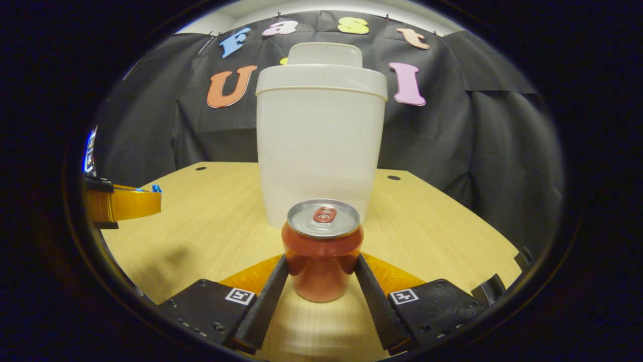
Q1. Looking at this photo, what's the depth of the spot at pixel <401, 193>? I need it in centimeters. Just the number.
A1. 46.1

Q2. How far away does the spot at pixel <397, 109> sit from the point where this was shot? I need it in centimeters. Just the number.
A2. 61.6

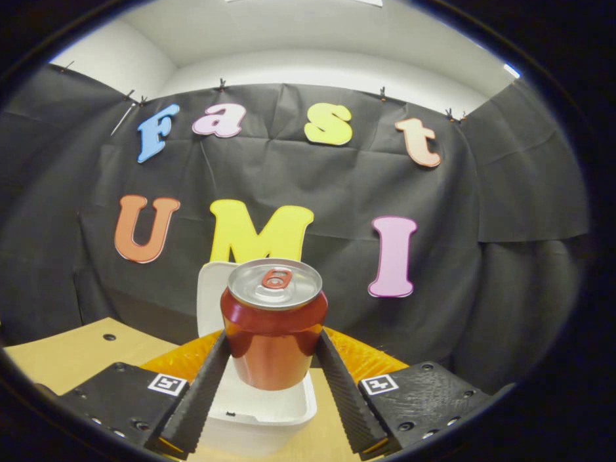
Q3. Looking at this photo, what's the depth of the spot at pixel <180, 107>? I need it in centimeters. Just the number.
A3. 72.0

Q4. How far away does the spot at pixel <328, 300> sit from the point where this was shot? I need it in centimeters. Just the number.
A4. 65.1

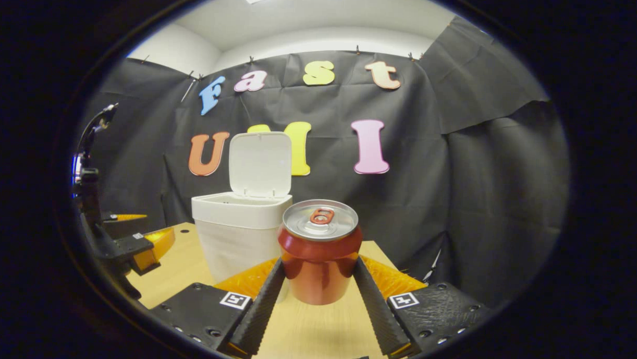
Q5. Looking at this photo, what's the depth of the spot at pixel <351, 212>? I need it in centimeters. Just the number.
A5. 12.1

Q6. How far away does the spot at pixel <222, 263> sit from the point where this was shot? I need it in centimeters. Just the number.
A6. 27.5

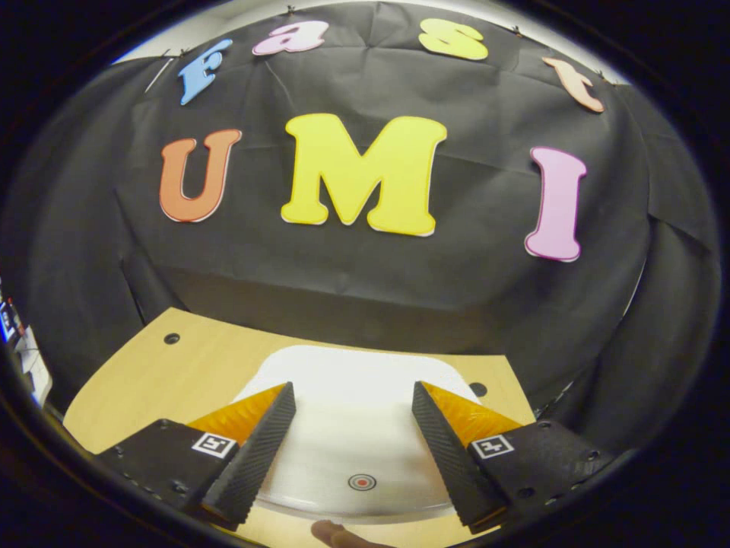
Q7. Looking at this photo, what's the depth of the spot at pixel <323, 284>? I need it in centimeters. Just the number.
A7. 58.6

Q8. How far away does the spot at pixel <474, 304> sit from the point where this was shot? I need it in centimeters. Just the number.
A8. 55.4

